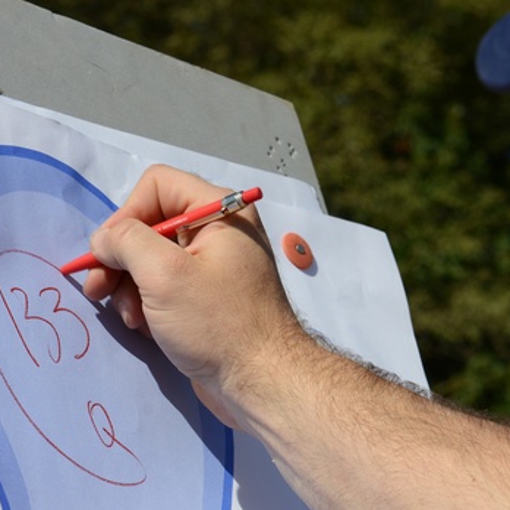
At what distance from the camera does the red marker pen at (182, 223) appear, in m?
1.099 metres
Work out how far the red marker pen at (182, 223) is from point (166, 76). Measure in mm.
193 millimetres
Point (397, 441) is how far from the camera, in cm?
109.2 centimetres
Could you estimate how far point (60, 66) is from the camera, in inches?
46.0 inches
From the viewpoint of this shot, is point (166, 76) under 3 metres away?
yep
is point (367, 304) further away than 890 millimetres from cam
yep
